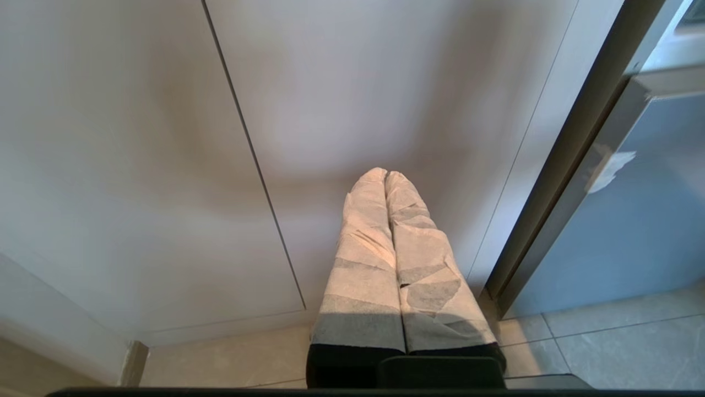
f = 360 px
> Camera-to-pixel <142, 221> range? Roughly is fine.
62cm
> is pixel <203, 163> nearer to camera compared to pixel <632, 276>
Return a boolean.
true
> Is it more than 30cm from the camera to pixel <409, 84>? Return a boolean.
true
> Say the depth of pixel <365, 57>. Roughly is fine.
46cm
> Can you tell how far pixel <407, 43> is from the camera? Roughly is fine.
45cm
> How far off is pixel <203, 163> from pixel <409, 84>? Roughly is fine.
32cm
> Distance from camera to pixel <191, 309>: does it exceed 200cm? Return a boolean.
false
